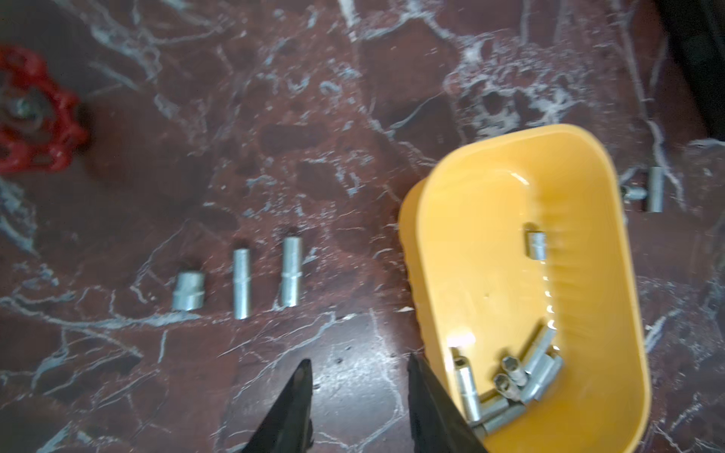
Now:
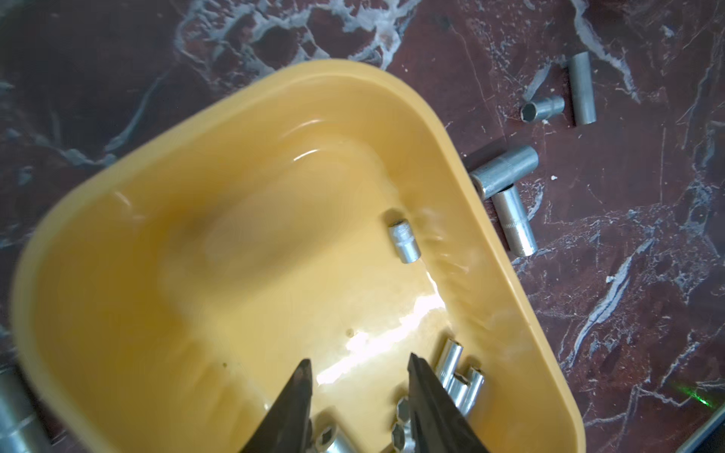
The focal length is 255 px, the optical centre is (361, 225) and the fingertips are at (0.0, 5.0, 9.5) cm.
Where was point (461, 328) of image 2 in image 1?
[556, 321]
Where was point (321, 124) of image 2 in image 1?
[523, 157]
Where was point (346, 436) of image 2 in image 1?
[470, 369]
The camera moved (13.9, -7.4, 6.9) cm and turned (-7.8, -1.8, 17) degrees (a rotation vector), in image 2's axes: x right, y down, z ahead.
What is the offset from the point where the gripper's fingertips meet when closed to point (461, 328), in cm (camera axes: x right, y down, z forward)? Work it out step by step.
In image 1: (556, 321)
Lens distortion: small
Without the rotation = (556, 321) rotated by (7.8, 1.8, -17) degrees = (578, 224)
Disparity in x = 578 - 461 = 117 px
Pixels from centre = 578 - 361 = 217 px
Depth = (focal length * move right - pixels from centre * move ahead) / disparity = (255 * 13.9 - 217 * 6.9) / 117 = (3544.5 - 1497.3) / 117 = 2047.2 / 117 = 17.5 cm
Right of the camera ≈ 6.8 cm
Down from the camera ≈ 6.6 cm
From the fingertips = (right, down, depth) - fingertips = (6.8, 6.6, 17.5) - (0.0, 5.0, 9.5) = (6.8, 1.6, 8.0) cm
Would closing now pinch that exact spot? no
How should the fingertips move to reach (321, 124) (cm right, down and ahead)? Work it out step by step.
In image 1: (523, 157)
Lens distortion: small
Without the rotation = (523, 157) rotated by (7.8, 1.8, -17) degrees = (510, 66)
Disparity in x = 510 - 321 = 189 px
Pixels from centre = 510 - 361 = 149 px
Depth = (focal length * move right - pixels from centre * move ahead) / disparity = (255 * 13.9 - 149 * 6.9) / 189 = (3544.5 - 1028.1) / 189 = 2516.4 / 189 = 13.3 cm
Right of the camera ≈ -2.1 cm
Down from the camera ≈ -5.0 cm
From the fingertips = (right, down, depth) - fingertips = (-2.1, -5.0, 13.3) - (0.0, 5.0, 9.5) = (-2.1, -10.0, 3.8) cm
Would closing now pinch that exact spot? no
